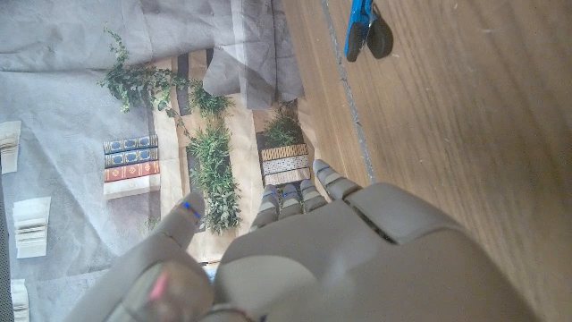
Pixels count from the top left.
Along the depth axis, point [324, 39] lies beyond the blue clip at [359, 26] by 145 mm.
Point [508, 173] has a depth from the camera of 104 mm.
Between point [515, 273] and the blue clip at [359, 26], the distance is 186 mm.
The range offset of point [286, 108] beyond point [515, 273] is 425 mm.
From where the picture was taken, point [314, 156] is about 535 mm away.
